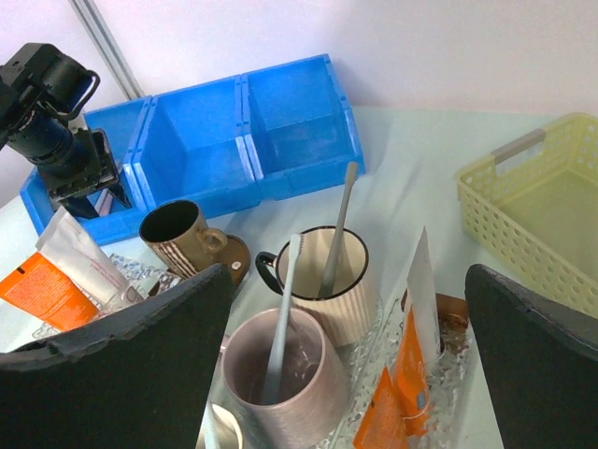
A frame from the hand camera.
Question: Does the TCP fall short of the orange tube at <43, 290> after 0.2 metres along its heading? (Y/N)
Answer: N

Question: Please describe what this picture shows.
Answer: The picture shows dark gripper fingers over a cluster of mugs, toothbrushes and orange and white tubes on a pale surface, with a blue divided bin, a second black gripper and a light green basket beyond them.

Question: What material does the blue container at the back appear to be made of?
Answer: The blue container appears to be made of plastic.

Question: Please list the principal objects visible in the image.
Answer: Mugs, toothbrushes, orange and white tubes, a blue divided bin, a light green basket, and robotic grippers.

